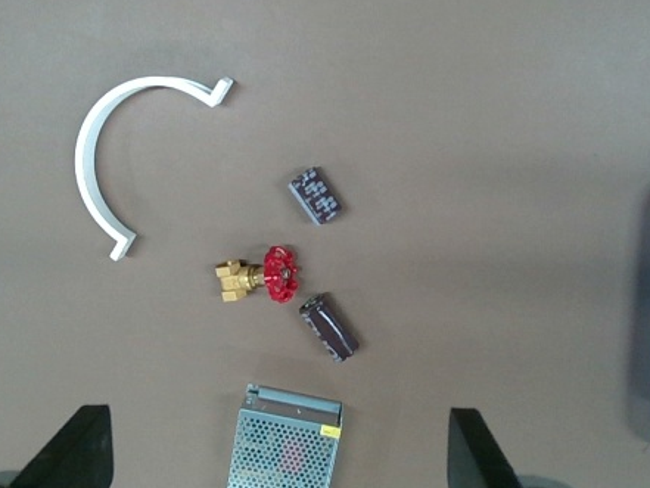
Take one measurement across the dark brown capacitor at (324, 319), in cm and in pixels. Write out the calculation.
Physical size ≈ 6.8 cm
Edge pixels: (308, 298), (352, 356)
Size in the image = √((352 − 308)² + (356 − 298)²) = 73 px
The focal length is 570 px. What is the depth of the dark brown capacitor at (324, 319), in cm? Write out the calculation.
Distance = focal length × physical size ÷ size in the image = 570 × 6.8 ÷ 73 = 53.1 cm
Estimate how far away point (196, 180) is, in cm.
54.1
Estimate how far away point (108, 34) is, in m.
0.519
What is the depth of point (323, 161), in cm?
52.9
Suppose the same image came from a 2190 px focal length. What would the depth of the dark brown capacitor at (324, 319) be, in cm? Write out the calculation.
Distance = focal length × physical size ÷ size in the image = 2190 × 6.8 ÷ 73 = 204.0 cm
